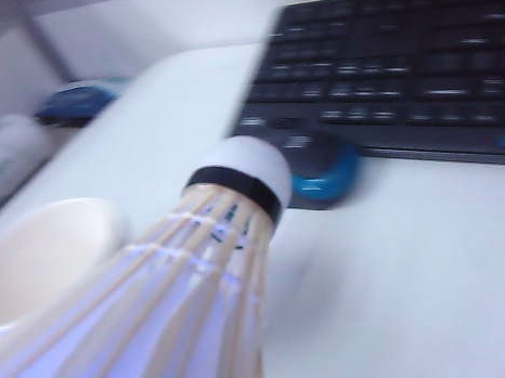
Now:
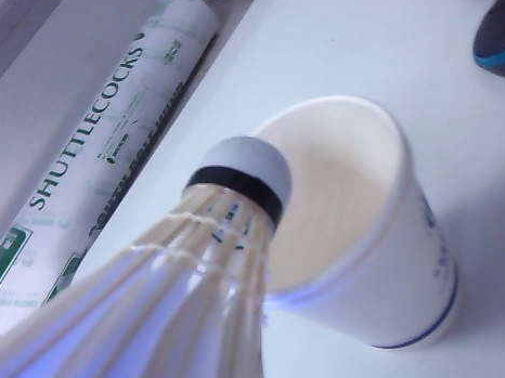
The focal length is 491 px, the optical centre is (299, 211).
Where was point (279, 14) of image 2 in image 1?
[100, 146]
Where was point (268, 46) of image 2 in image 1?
[85, 169]
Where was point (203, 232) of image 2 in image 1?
moved
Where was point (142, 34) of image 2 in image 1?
out of view
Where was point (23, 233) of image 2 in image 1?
out of view
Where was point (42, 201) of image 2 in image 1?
out of view
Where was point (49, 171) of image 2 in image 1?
out of view
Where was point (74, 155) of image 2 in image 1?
out of view
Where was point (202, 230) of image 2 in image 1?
moved
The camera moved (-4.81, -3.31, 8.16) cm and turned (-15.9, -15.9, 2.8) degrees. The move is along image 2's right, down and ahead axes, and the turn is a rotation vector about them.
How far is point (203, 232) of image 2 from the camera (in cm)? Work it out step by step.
In image 1: it moved, so can't triangulate
Depth by eye: about 9.7 cm
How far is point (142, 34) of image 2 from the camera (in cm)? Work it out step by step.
In image 1: out of view, so can't triangulate
Depth by eye: about 51.2 cm
